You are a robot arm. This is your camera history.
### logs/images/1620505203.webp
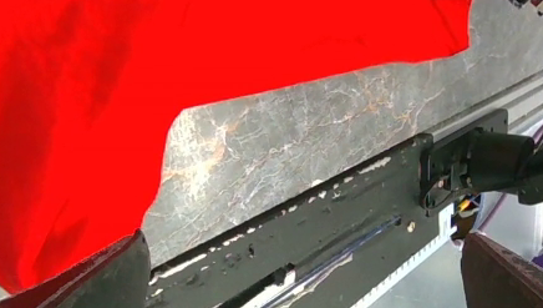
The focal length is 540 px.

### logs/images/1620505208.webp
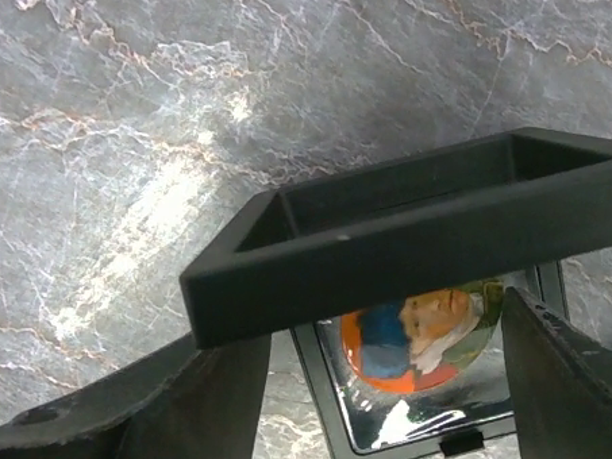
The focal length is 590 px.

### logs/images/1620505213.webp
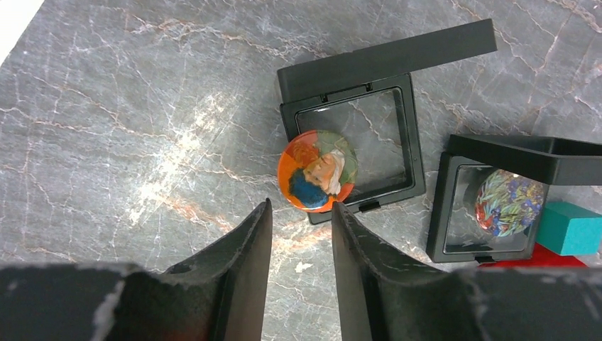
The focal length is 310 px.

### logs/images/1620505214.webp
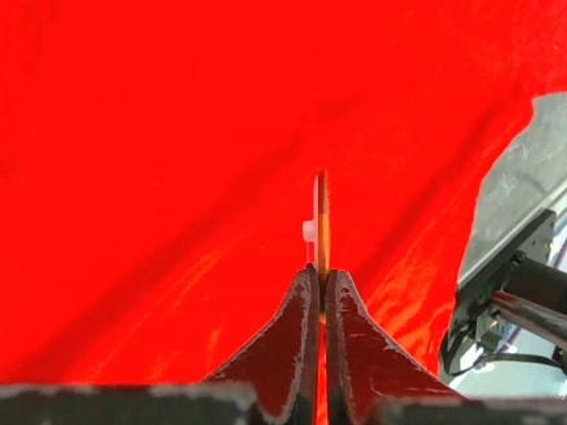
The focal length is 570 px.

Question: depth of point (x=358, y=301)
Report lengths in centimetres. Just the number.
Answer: 11.8

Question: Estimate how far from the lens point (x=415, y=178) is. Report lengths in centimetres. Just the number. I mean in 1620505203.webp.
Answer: 50.2

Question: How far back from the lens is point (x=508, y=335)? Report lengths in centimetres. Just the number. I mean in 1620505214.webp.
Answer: 57.3

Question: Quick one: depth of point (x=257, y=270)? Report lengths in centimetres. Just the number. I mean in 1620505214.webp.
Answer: 27.8

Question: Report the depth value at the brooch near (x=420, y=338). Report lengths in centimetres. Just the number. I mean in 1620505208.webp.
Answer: 13.4

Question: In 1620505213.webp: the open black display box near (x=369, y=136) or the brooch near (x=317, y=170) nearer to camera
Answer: brooch

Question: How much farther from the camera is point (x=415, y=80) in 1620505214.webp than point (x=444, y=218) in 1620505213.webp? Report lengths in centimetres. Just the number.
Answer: 13.4

